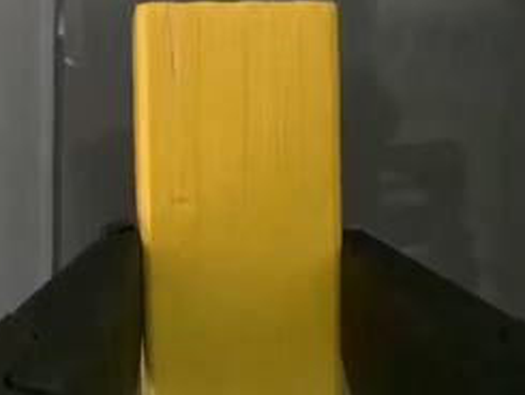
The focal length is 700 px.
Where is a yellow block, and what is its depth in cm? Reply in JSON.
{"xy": [234, 172], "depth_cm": 9.6}
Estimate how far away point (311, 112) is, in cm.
9.7
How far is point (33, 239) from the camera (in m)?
0.143
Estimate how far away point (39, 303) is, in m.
0.078
